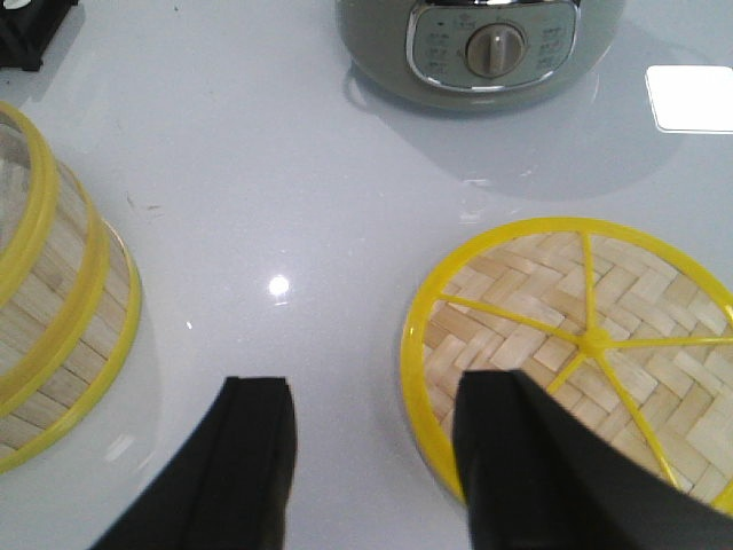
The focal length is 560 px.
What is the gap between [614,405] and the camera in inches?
12.36

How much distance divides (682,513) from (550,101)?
471mm

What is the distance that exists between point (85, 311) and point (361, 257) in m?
0.186

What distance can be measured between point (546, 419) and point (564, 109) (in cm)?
44.6

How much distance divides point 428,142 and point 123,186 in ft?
0.845

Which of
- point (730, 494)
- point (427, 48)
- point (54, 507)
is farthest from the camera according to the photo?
point (427, 48)

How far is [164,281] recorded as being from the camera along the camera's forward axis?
41.9 centimetres

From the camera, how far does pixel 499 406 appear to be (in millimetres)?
104

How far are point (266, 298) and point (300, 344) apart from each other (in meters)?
0.045

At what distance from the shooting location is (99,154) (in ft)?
1.616

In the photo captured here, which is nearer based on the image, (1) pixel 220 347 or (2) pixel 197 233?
(1) pixel 220 347

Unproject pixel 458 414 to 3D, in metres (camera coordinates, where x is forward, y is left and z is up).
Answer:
(0.110, -0.019, -0.030)

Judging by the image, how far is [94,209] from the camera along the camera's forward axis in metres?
0.376

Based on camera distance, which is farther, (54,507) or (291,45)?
(291,45)

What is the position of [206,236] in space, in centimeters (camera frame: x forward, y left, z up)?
(43.8, 12.1, 1.9)

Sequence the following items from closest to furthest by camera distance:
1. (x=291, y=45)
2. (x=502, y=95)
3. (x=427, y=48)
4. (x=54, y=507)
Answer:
(x=54, y=507) < (x=427, y=48) < (x=502, y=95) < (x=291, y=45)

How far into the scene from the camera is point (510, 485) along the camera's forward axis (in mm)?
84

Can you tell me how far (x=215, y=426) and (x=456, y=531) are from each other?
26.5 cm

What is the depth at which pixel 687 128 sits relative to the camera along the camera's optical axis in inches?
18.30

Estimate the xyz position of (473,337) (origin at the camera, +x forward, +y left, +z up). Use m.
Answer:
(0.349, -0.068, -0.047)

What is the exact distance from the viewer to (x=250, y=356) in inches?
15.05

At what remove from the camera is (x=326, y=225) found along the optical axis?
17.22 inches

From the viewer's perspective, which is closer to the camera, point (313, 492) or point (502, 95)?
point (313, 492)
